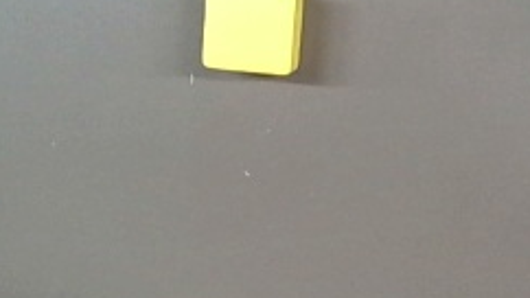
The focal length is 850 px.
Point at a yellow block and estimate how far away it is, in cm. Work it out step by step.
Pixel: (248, 16)
Edges: (203, 23), (302, 30)
Size in the image = sqrt((302 - 203)**2 + (30 - 23)**2) = 99 px
Real size ~ 5.4 cm
Distance = focal length * real size / size in the image = 850 * 5.4 / 99 = 46.4 cm
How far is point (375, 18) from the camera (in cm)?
51.5
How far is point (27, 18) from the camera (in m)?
0.514
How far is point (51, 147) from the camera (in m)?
0.530
